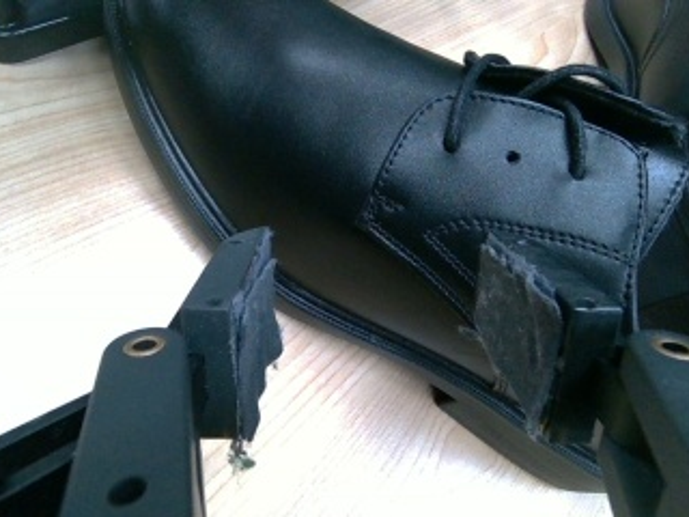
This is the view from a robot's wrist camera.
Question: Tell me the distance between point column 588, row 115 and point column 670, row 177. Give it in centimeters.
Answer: approximately 2.7 cm

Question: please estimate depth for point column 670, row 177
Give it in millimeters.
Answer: approximately 119 mm

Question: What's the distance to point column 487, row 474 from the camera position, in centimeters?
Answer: approximately 18.8 cm

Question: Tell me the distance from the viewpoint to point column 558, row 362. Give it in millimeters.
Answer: approximately 77 mm

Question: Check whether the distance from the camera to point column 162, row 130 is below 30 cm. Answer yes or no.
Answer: yes

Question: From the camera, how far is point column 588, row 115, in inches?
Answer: approximately 5.2 in

